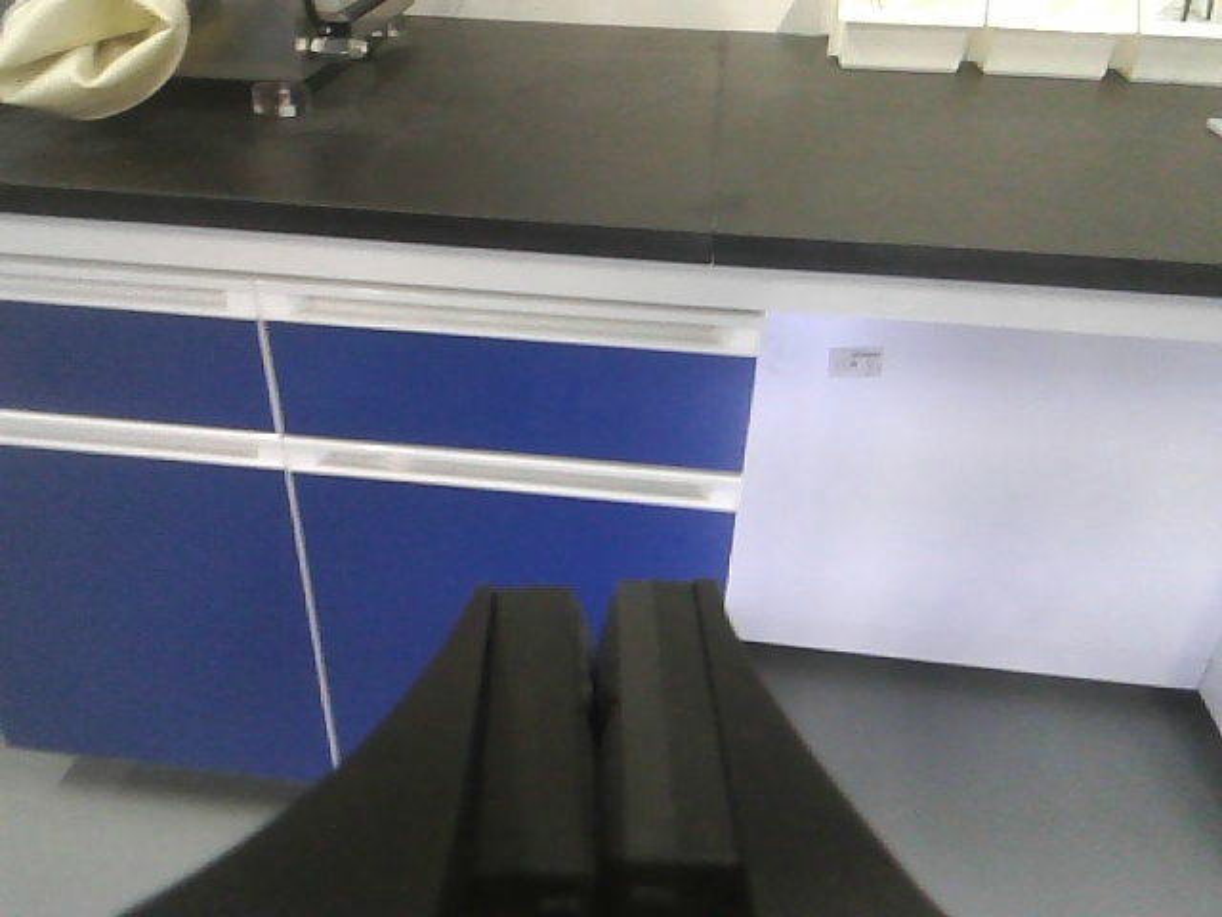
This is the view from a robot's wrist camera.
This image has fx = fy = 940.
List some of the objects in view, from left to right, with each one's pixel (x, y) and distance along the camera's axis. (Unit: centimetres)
blue cabinet: [71, 360], 78.4 cm
cream cloth: [83, 60], 75.3 cm
blue cabinet: [149, 610], 92.1 cm
blue cabinet: [394, 566], 85.7 cm
blue cabinet: [508, 396], 75.2 cm
white plastic bin: [1167, 46], 100.8 cm

